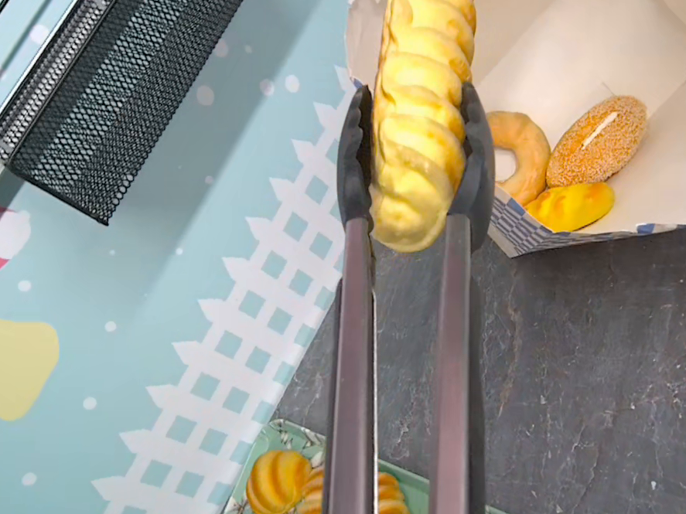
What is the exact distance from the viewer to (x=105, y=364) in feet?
2.160

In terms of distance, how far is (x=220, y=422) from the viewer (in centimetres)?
74.2

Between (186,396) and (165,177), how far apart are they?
270 millimetres

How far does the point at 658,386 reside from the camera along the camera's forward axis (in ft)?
1.263

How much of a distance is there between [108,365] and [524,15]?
590mm

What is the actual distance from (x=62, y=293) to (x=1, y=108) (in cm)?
19.1

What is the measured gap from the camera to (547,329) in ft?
1.582

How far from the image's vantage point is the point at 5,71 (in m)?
0.569

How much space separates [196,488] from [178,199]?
0.374 metres

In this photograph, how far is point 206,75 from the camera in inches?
26.60

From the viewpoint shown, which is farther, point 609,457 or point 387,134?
point 609,457

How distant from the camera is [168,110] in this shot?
1.614 ft

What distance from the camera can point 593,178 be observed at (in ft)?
1.516

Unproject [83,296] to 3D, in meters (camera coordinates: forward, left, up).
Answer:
(0.636, 0.296, -0.045)

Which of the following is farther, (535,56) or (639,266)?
(535,56)

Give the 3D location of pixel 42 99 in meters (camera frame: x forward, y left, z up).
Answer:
(0.549, 0.289, 0.142)

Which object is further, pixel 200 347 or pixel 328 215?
pixel 328 215

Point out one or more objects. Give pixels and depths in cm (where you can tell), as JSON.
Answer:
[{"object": "loaf", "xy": [423, 91]}, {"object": "small yellow roll", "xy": [574, 207], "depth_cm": 44.4}, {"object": "ring doughnut", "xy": [523, 148]}, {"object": "seeded bun", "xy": [597, 141], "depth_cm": 46.1}]
